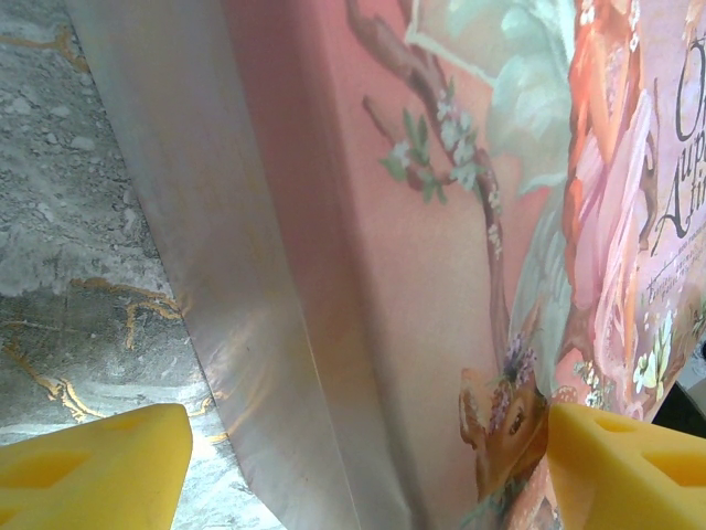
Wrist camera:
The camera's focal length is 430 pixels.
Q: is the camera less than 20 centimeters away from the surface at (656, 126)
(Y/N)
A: Y
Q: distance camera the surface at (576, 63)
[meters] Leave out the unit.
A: 0.074
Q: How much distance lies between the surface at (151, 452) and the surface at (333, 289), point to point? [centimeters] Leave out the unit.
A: 5.1
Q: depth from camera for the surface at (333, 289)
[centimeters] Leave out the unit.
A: 5.7
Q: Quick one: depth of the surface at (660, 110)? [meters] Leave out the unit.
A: 0.105
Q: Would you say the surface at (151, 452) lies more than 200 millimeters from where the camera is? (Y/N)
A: N
